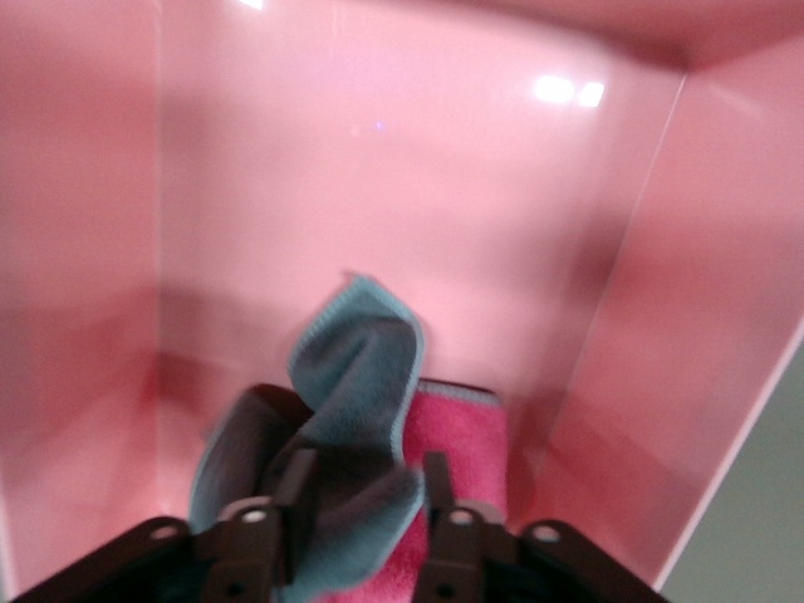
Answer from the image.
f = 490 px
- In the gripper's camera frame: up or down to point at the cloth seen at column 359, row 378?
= up
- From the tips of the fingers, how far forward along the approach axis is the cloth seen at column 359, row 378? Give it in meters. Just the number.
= 0.05
